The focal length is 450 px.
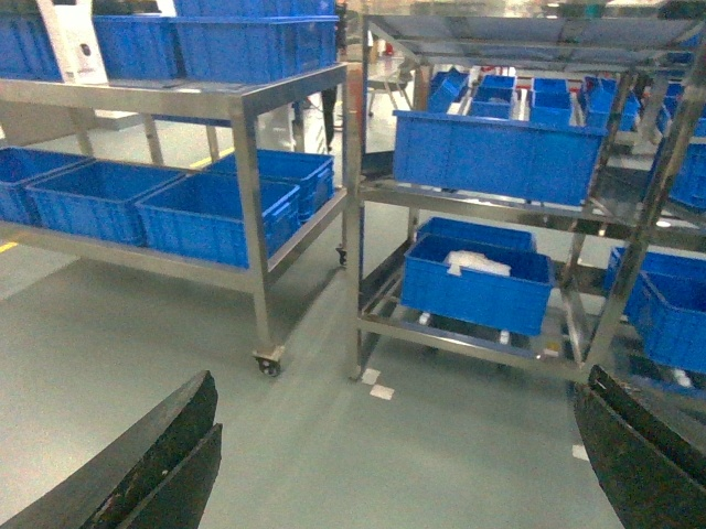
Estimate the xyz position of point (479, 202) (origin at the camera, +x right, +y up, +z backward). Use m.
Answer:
(0.270, 0.172, -1.040)

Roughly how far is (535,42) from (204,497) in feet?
4.057

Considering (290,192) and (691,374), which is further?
(290,192)

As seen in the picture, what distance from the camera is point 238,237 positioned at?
4.255 ft

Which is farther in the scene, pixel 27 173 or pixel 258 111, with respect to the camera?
pixel 27 173

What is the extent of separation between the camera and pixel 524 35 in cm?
100.3

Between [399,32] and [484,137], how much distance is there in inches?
13.70

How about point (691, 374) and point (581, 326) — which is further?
point (581, 326)

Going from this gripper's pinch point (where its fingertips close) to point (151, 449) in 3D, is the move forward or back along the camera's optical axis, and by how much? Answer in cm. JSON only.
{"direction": "back", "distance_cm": 2.5}

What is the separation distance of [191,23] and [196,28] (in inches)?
0.72

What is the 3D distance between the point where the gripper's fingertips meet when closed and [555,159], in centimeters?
102.9

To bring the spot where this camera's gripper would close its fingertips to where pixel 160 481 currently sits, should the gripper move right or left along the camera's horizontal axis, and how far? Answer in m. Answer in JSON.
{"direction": "left", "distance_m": 0.044}

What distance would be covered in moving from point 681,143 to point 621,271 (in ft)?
0.941

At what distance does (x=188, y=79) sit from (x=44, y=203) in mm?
662

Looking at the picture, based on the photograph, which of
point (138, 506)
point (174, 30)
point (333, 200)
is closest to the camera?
point (138, 506)

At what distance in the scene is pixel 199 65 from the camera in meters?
1.341

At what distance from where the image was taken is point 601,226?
95.8cm

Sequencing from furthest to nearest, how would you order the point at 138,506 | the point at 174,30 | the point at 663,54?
the point at 174,30
the point at 663,54
the point at 138,506

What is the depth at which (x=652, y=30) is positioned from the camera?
33.76 inches

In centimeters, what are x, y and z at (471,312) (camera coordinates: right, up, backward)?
(31.8, -10.8, -131.4)

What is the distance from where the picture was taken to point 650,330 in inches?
47.53

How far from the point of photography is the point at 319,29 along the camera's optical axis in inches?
57.41

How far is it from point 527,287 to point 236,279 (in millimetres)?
831

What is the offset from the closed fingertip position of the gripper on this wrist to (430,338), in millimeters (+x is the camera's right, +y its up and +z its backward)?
(183, -158, -1175)

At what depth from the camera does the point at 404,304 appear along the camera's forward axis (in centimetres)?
138.7

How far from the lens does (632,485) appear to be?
0.273ft

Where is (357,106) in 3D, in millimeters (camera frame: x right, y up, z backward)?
(-12, 391, -1025)
